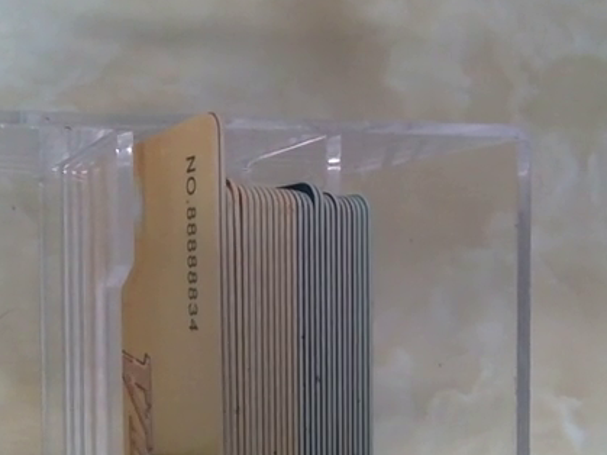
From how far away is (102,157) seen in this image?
14.0cm

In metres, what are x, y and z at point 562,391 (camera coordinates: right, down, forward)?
(0.082, 0.052, 0.174)

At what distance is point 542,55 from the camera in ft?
0.590

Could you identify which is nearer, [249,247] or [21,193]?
[249,247]

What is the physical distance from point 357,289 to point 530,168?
0.110 m

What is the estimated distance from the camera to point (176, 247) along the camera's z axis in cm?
9.0

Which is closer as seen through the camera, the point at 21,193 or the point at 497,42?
the point at 21,193

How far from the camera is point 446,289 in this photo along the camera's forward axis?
0.164 m

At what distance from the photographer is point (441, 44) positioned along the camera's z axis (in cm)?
16.9

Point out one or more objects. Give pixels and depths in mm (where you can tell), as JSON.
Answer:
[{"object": "tan card", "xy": [181, 362], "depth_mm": 88}, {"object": "clear box", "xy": [464, 216]}]

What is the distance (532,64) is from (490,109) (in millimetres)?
22

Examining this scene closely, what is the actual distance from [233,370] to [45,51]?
98mm

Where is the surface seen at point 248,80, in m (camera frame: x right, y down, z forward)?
(-0.014, -0.038, 0.152)

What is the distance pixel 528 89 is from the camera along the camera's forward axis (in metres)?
0.177

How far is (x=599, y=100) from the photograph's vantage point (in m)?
0.185

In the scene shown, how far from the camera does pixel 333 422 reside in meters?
0.085

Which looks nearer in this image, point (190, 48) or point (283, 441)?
point (283, 441)

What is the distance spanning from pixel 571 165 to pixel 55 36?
151 mm
